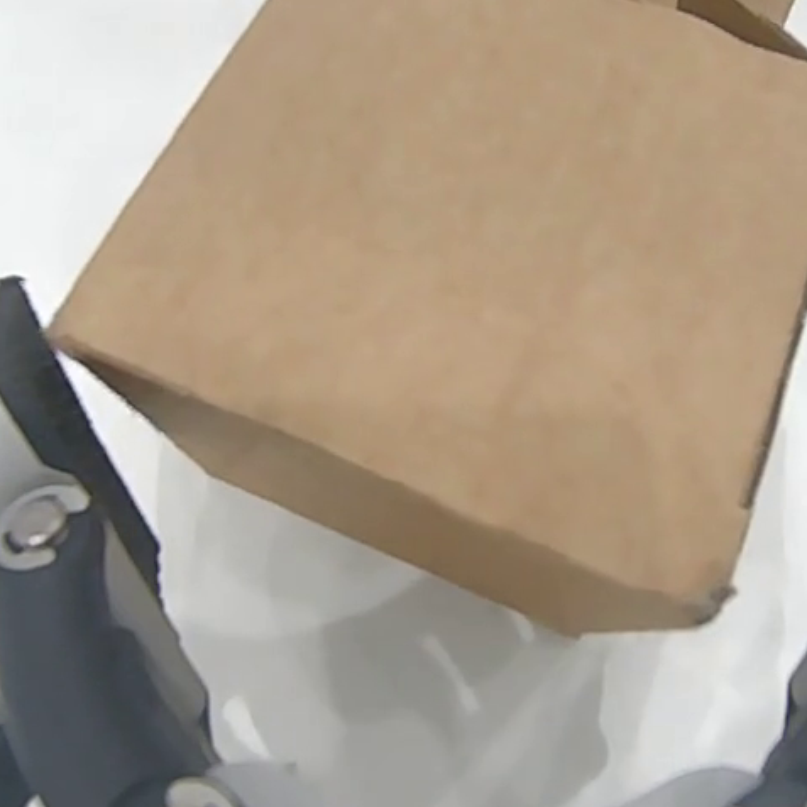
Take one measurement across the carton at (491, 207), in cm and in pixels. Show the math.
Real size ≈ 8.1 cm
Opposite edges: (212, 80), (796, 346)
Size in pixels = √((796 - 212)² + (346 - 80)²) = 642 px
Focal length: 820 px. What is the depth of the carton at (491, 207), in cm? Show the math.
Distance = focal length × real size / size in pixels = 820 × 8.1 / 642 = 10.3 cm
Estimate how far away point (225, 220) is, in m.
0.097
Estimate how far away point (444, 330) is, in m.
0.094
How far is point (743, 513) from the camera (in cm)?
9.0
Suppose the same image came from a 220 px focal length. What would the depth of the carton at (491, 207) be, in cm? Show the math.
Distance = focal length × real size / size in pixels = 220 × 8.1 / 642 = 2.8 cm
